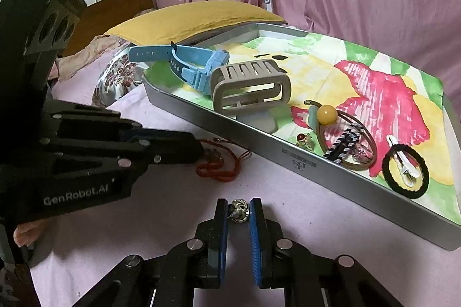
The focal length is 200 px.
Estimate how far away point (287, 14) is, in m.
1.072
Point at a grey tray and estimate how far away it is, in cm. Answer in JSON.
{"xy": [300, 168], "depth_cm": 13.2}
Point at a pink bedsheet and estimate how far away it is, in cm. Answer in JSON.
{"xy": [155, 215], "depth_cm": 12.7}
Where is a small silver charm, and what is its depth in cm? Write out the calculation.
Position in the image: (239, 211)
Edges: (238, 199), (238, 223)
Apparent size = 223 - 199 = 24 px
Real size ≈ 1.5 cm
Distance = focal length · real size / apparent size = 200 · 1.5 / 24 = 12.5 cm
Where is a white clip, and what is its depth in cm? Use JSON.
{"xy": [405, 170], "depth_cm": 12.3}
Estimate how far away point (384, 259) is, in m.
0.093
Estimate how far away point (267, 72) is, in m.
0.138
